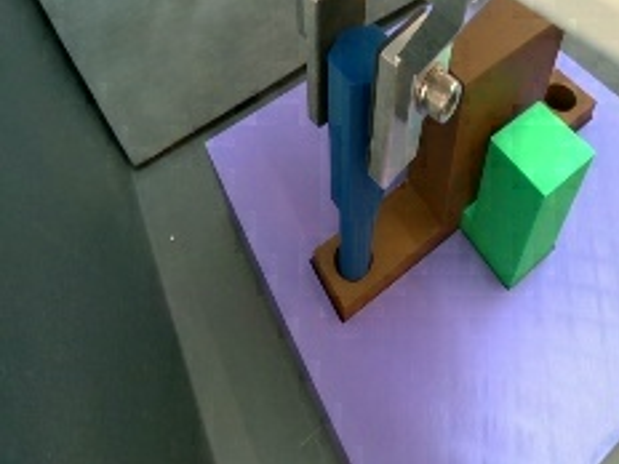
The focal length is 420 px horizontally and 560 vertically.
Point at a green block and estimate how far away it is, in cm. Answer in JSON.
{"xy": [537, 166], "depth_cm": 17.0}
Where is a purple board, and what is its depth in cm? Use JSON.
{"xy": [465, 409], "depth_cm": 18.0}
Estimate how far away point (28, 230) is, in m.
0.19
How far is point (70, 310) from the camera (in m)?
0.19
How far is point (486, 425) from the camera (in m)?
0.18
